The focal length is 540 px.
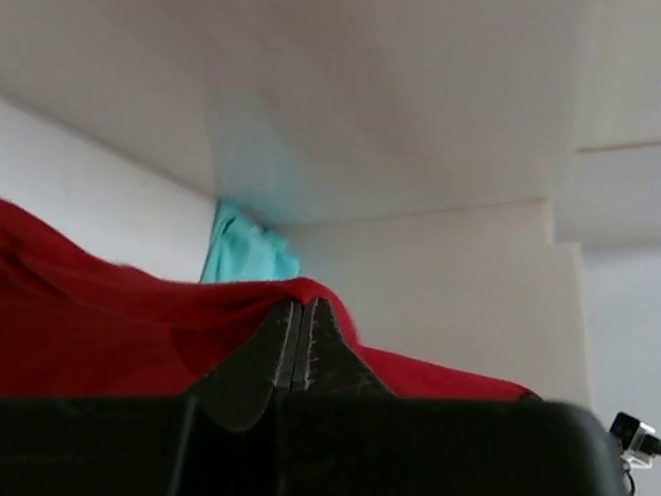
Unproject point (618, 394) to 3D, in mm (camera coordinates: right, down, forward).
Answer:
(746, 381, 1382)

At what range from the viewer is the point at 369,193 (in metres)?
0.869

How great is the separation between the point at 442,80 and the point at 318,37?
0.142 metres

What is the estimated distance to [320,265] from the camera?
1.046m

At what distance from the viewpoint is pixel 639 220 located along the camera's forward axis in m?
1.207

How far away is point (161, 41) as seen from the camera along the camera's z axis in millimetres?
457

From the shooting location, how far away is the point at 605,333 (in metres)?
1.432

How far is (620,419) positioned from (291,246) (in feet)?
2.102

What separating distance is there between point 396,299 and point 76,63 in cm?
65.3

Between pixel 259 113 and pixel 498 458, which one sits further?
pixel 259 113

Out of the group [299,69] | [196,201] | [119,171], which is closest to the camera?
[299,69]

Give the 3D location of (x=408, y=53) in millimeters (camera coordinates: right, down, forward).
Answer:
(70, -175, 481)

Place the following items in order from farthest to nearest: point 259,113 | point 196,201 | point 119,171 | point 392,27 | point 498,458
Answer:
point 196,201 → point 119,171 → point 259,113 → point 392,27 → point 498,458

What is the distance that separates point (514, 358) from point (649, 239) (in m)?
0.805

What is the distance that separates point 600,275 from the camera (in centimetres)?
147.3

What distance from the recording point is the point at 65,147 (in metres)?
0.607

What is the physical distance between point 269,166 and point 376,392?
688 millimetres

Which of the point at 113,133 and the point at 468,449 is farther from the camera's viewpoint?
the point at 113,133

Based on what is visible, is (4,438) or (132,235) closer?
(4,438)

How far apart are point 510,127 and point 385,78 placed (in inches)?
7.80

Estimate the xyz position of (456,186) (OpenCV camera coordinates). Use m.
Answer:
(0.197, -0.096, 0.840)

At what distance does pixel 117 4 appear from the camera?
0.408 metres

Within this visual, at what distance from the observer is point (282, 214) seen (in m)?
0.983
